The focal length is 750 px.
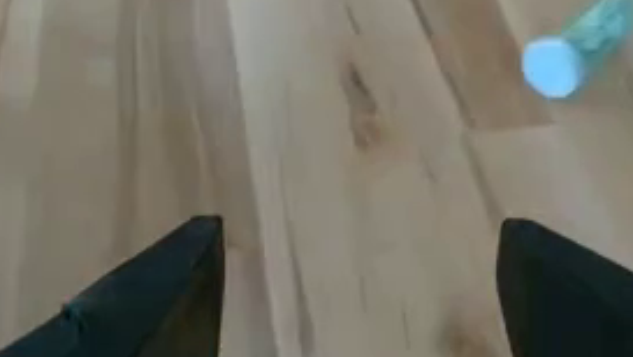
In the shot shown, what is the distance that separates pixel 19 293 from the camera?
0.875ft

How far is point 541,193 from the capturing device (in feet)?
0.997

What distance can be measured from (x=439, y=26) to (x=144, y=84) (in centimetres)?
14.1

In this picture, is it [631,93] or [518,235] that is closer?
[518,235]

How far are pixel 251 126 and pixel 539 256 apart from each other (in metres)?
0.232

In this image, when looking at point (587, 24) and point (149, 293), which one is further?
point (587, 24)

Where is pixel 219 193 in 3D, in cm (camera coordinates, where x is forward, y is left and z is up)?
(29.5, 3.8, -0.6)

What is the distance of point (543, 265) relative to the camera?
3.56 inches

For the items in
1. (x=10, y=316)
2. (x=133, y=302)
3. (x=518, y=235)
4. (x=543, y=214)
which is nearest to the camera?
(x=133, y=302)

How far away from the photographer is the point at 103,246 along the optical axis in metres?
0.279

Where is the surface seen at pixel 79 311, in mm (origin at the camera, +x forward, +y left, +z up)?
(75, 23, -13)

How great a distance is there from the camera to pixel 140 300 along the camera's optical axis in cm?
7.7

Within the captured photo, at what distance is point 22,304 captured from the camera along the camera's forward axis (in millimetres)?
264

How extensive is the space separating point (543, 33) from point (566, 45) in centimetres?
4.1

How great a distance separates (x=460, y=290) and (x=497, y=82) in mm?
108

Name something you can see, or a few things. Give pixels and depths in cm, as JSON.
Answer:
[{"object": "green bottle", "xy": [578, 45], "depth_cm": 32.4}]

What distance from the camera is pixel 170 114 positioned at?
1.039 feet

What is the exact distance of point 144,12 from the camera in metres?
0.352
